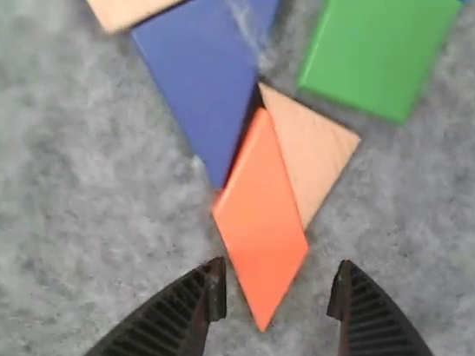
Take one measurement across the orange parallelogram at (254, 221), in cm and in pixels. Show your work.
Real size ~ 2.7 cm
Edge pixels: (220, 232), (297, 209)
Apparent size = sqrt((297 - 220)**2 + (232 - 209)**2) = 80 px
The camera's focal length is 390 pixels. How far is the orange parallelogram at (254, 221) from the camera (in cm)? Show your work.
Depth = focal length * real size / apparent size = 390 * 2.7 / 80 = 13.2 cm
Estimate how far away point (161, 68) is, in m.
0.109
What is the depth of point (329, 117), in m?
0.129
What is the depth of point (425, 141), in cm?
13.8
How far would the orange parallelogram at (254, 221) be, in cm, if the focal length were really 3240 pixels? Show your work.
Depth = focal length * real size / apparent size = 3240 * 2.7 / 80 = 109.3 cm
